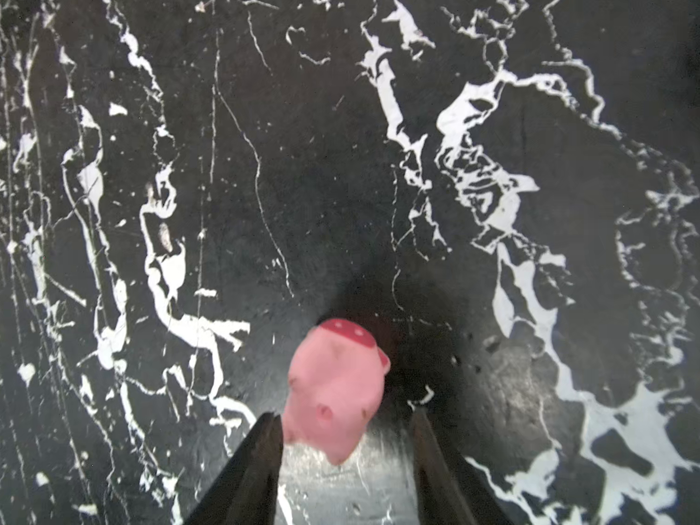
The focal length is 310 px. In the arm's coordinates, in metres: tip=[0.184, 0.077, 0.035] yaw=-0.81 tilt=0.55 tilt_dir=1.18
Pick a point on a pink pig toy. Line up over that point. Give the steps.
Pink pig toy: pixel (333, 391)
Going straight down, the gripper lands at: (349, 427)
Offset right in the picture ≈ -0.005 m
Offset up in the picture ≈ 0.011 m
Picture right, in the arm's axes = (cos(yaw), sin(yaw)) = (cos(-0.81), sin(-0.81)) = (0.689, -0.724)
Picture up, in the arm's axes = (-sin(yaw), cos(yaw)) = (0.724, 0.689)
Move = offset right · picture right + offset up · picture up = -0.005 · (0.689, -0.724) + 0.011 · (0.724, 0.689) = (0.005, 0.011) m
Target = tip + move = (0.184, 0.077) + (0.005, 0.011) = (0.189, 0.088) m
Length of the move = √(0.005² + 0.011²) = 0.012 m
Lined up to begin with (within 0.02 m)? 0.012 < 0.02, so yes
